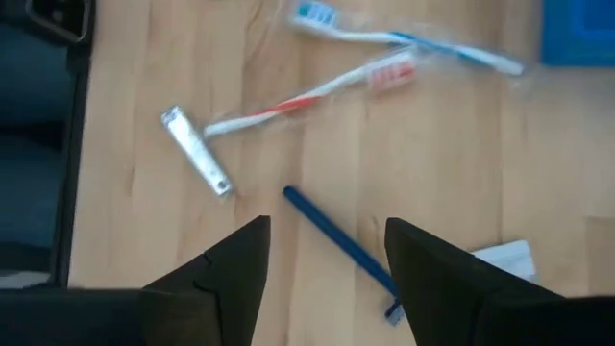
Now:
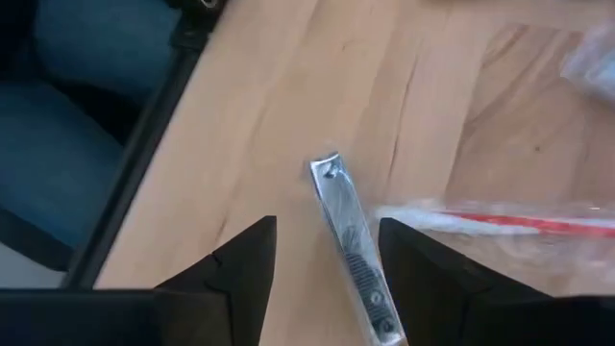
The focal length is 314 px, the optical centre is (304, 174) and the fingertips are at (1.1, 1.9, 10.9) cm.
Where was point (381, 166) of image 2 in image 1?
[205, 103]
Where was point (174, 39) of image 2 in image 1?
[69, 67]
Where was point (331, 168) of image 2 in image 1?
[172, 115]
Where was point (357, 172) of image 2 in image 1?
[194, 110]
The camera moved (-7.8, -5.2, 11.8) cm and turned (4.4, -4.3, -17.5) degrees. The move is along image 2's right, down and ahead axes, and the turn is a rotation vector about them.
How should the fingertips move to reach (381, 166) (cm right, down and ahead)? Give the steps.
Same point in image 1: (205, 103)
Lens distortion: small
Corrected for the turn = (205, 103) rotated by (-4.4, 4.3, 17.5) degrees = (253, 107)
Disparity in x = 253 - 381 = -128 px
Pixels from centre = 253 - 304 = -51 px
Depth = (focal length * move right - pixels from centre * move ahead) / disparity = (314 * (-7.8) - (-51) * 11.8) / (-128) = (-2449.2 - (-601.8)) / (-128) = -1847.4 / (-128) = 14.4 cm
Right of the camera = (x - centre x) * depth / focal length = (381 - 304) * 14.4 / 314 = 3.5 cm
Down from the camera = (y - centre y) * depth / focal length = (166 - 174) * 14.4 / 314 = -0.4 cm
From the fingertips = (right, down, depth) - fingertips = (3.5, -0.4, 14.4) - (1.1, 1.9, 10.9) = (2.4, -2.3, 3.5) cm
Between the fingers? no
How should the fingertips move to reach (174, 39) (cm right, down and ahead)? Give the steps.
Same point in image 1: (69, 67)
Lens distortion: small, but there's too little parallax to triangulate reliably
Depth ~ 18.1 cm
Right of the camera ~ -7.6 cm
Down from the camera ~ -7.9 cm
From the fingertips = (right, down, depth) - fingertips = (-7.6, -7.9, 18.1) - (1.1, 1.9, 10.9) = (-8.7, -9.8, 7.2) cm
Between the fingers? no
